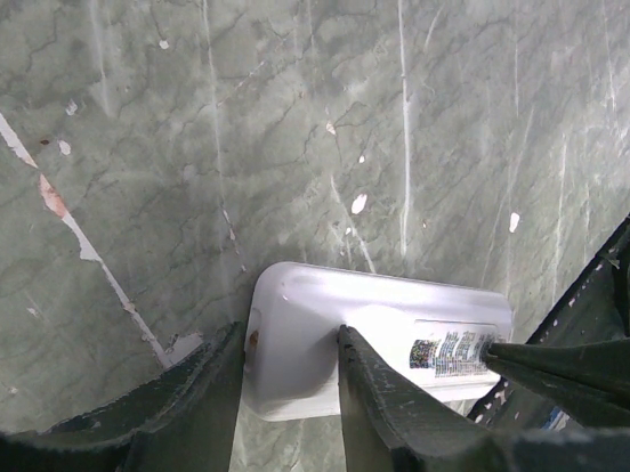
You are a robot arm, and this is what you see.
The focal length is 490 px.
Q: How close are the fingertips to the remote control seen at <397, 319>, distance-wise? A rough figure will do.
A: 41 mm
